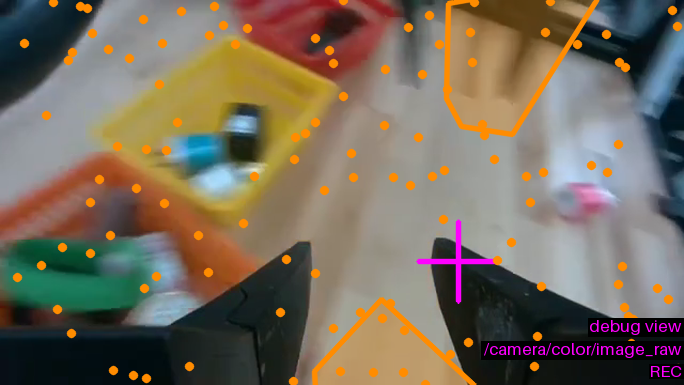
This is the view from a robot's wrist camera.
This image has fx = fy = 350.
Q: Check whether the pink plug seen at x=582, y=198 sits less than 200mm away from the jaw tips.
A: No
